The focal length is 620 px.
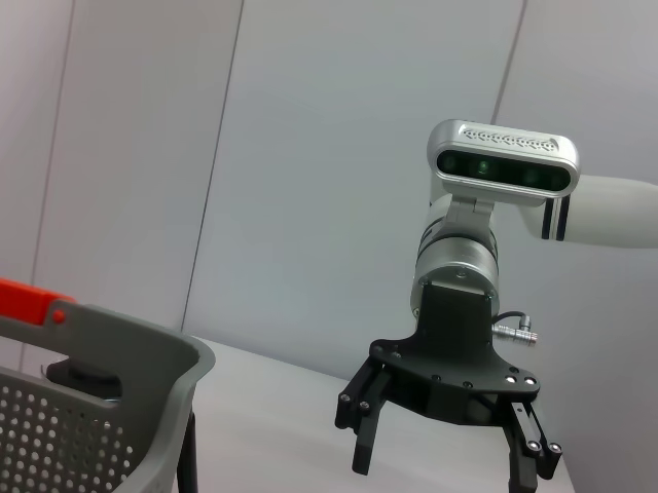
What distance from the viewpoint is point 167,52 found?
2.373 feet

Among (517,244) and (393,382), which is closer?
(393,382)

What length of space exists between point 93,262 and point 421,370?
1.516 ft

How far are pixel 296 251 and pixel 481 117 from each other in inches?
12.58

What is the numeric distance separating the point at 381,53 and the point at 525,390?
0.62 m

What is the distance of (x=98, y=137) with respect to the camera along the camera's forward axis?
0.64 metres

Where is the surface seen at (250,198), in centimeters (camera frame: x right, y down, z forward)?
(-10.6, -7.7, 93.0)

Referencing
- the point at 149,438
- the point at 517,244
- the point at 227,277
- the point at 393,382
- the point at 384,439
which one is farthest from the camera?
the point at 227,277

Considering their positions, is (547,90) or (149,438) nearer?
(149,438)

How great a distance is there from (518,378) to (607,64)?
60.2cm

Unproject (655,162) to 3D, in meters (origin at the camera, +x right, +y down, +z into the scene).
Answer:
(0.421, -0.111, 0.798)

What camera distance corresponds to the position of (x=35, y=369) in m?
0.63

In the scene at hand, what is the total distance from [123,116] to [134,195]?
102 mm

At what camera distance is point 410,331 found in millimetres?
898

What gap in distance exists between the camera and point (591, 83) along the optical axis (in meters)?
0.81

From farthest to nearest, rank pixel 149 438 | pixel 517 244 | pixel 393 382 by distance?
1. pixel 517 244
2. pixel 149 438
3. pixel 393 382

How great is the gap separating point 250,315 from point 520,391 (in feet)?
2.15

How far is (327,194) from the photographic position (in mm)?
903

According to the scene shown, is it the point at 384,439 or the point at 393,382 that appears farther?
the point at 384,439

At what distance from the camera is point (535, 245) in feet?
2.77

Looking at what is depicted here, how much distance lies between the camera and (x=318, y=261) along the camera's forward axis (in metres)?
0.92

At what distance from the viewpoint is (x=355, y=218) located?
899 millimetres

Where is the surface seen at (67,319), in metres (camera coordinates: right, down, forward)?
(-0.169, 0.046, 0.420)
